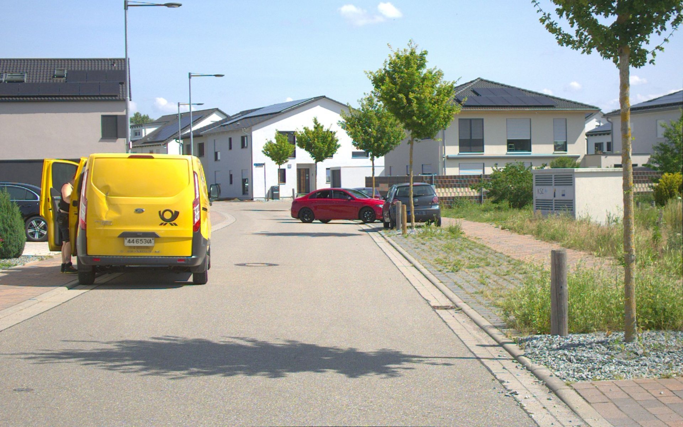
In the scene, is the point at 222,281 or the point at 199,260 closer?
the point at 199,260

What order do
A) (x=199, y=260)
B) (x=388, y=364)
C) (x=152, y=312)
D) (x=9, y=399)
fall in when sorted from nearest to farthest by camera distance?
(x=9, y=399) → (x=388, y=364) → (x=152, y=312) → (x=199, y=260)

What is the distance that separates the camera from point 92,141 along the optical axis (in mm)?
71100

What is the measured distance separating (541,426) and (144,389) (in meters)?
3.09

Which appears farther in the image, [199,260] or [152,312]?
[199,260]

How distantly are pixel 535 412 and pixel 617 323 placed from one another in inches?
168

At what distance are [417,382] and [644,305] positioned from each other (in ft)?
12.5

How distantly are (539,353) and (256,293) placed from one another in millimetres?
6996

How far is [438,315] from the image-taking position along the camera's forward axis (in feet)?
48.3

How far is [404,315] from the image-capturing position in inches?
580

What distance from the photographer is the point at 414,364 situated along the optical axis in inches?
422

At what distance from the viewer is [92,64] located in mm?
74897

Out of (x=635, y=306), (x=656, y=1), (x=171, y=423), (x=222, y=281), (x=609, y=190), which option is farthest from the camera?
(x=609, y=190)

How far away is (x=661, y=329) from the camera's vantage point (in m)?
12.2

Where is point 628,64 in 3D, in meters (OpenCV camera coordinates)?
(2.51, -1.24, 10.57)

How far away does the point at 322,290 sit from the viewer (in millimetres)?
18107

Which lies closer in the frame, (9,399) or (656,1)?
(9,399)

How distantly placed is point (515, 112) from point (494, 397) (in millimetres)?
67880

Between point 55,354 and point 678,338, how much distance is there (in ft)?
18.4

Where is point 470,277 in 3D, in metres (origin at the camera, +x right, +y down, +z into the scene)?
(2.16, 1.11, 20.04)

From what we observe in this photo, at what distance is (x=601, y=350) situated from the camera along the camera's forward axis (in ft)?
34.8

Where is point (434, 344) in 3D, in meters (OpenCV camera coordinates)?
(0.95, 1.33, 12.11)

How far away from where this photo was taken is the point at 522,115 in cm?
7603
